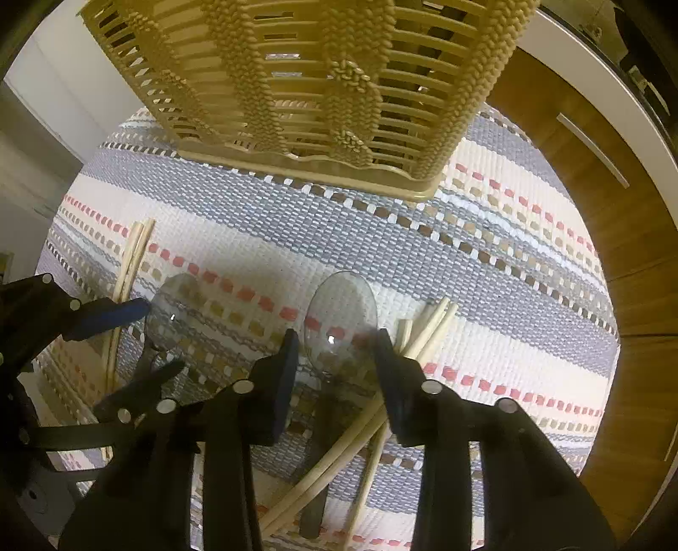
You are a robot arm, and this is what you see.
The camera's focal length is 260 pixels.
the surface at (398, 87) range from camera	0.073 metres
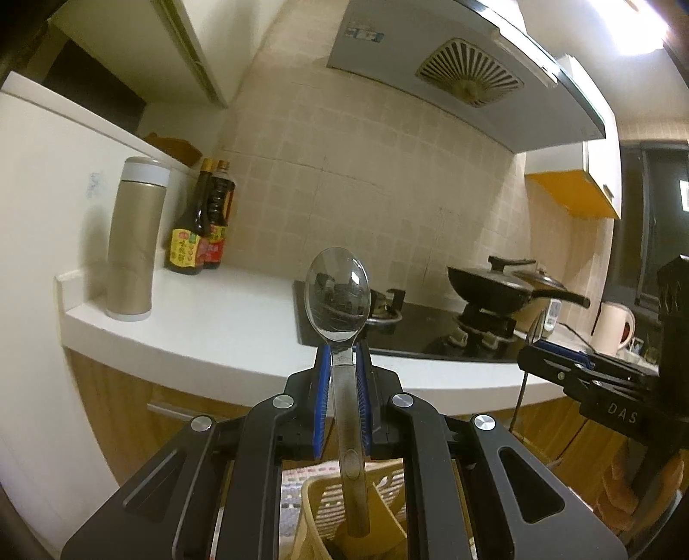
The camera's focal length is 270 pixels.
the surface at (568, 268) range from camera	1.104 metres
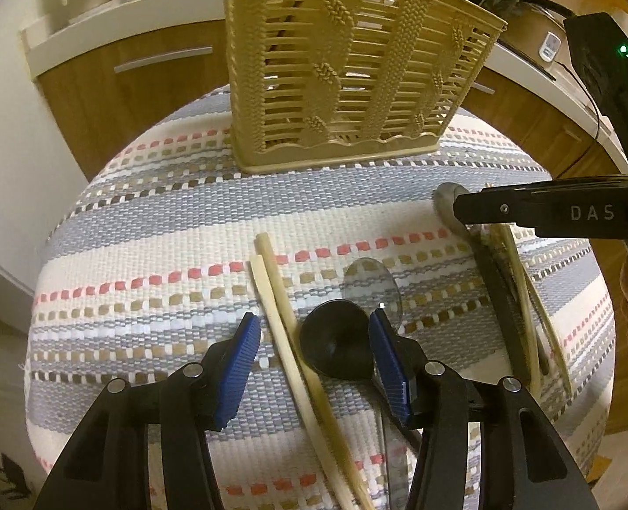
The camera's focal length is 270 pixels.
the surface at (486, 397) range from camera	0.063 metres
